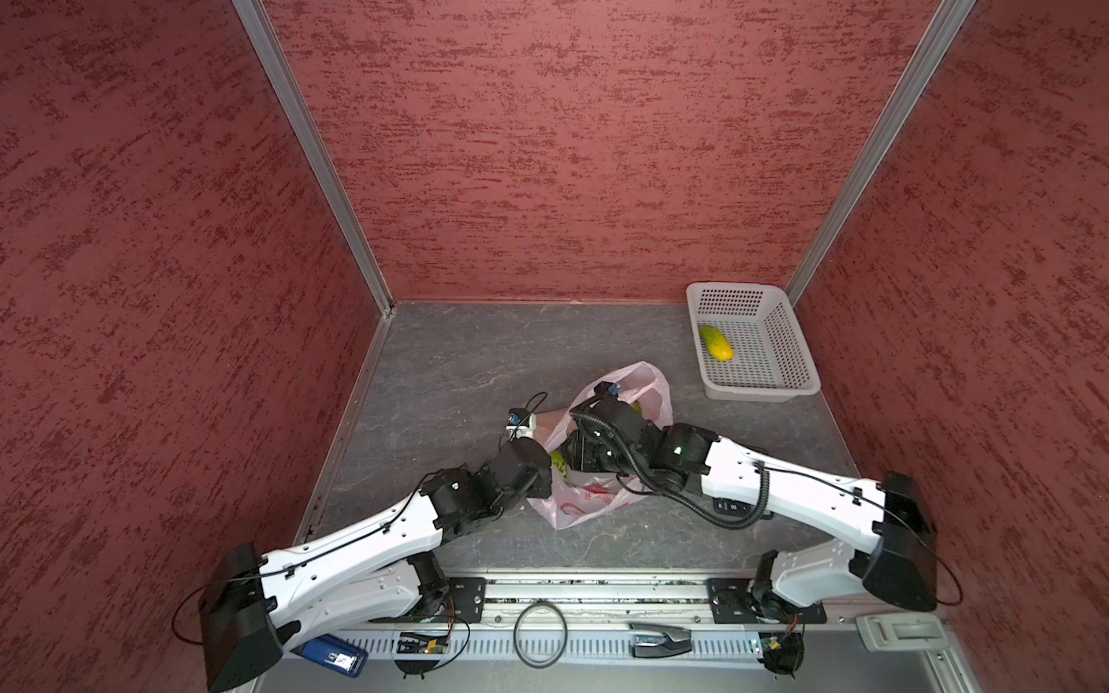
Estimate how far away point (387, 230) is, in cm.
108.3
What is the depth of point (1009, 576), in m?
0.641
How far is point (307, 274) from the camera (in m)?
0.900
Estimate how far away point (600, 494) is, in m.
0.843
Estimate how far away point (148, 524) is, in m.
0.561
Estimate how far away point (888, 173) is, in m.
0.897
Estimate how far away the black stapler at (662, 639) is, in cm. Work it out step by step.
Edges: (632, 639), (692, 639)
Actual span ≈ 10.1 cm
Span in pixels = 692 - 632 = 60 px
Focal length ≈ 420 px
Distance from the camera = focal length * actual span / span in pixels = 420 * 10.1 / 60 = 70.7 cm
